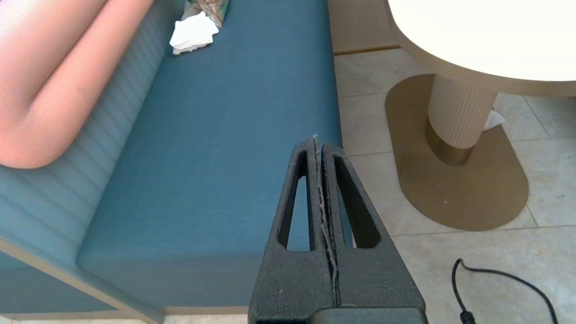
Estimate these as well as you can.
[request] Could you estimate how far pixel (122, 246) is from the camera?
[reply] Around 630 millimetres.
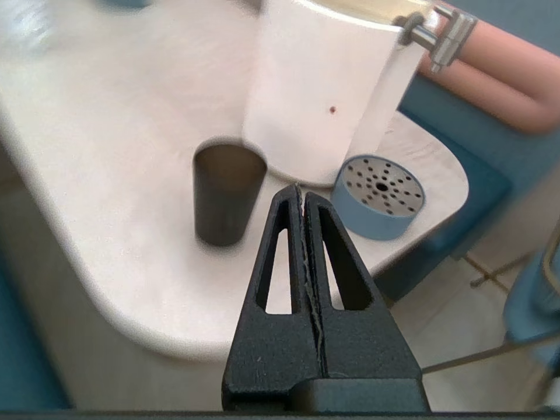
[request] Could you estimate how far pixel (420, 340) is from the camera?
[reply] Around 1321 millimetres.
